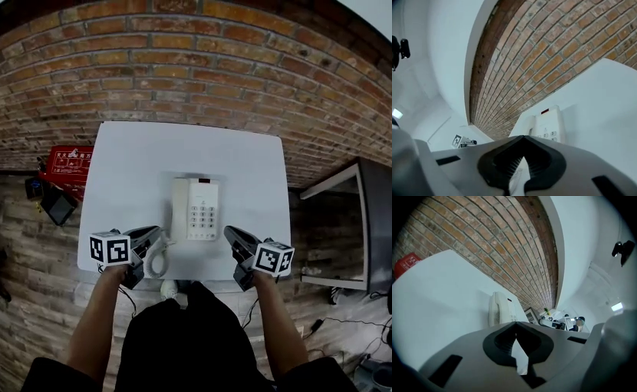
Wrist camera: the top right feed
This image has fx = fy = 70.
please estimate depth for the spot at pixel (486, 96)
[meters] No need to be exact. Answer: 0.86m.
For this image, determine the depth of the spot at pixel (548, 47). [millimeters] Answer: 311mm.
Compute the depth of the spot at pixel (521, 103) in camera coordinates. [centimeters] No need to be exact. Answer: 66cm.
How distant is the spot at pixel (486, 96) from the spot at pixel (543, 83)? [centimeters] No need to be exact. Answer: 68cm.
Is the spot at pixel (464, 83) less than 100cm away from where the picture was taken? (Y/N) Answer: Y.
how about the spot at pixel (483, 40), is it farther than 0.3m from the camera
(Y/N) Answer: Y.
